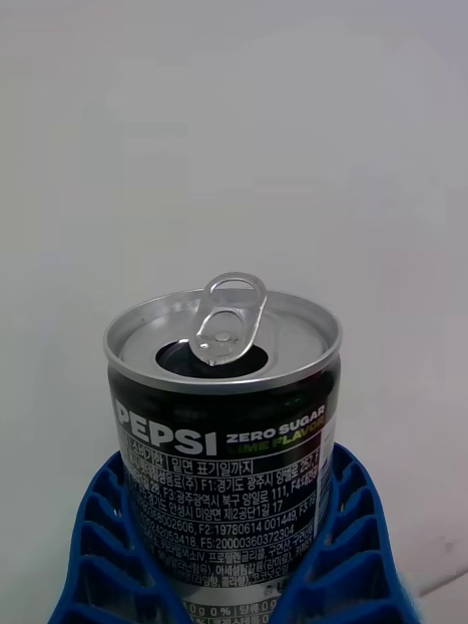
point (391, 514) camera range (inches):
13.5
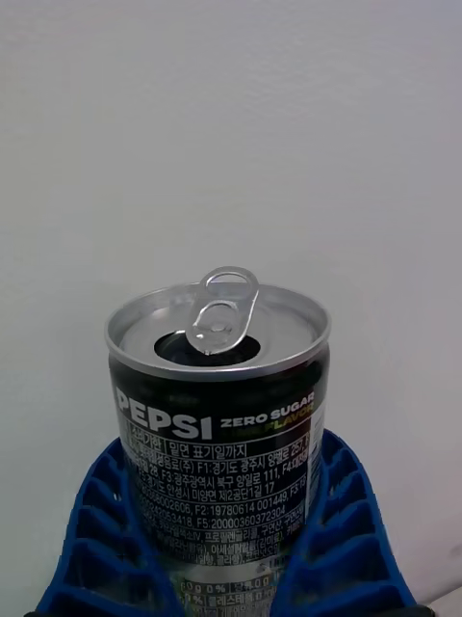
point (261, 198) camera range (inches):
7.4
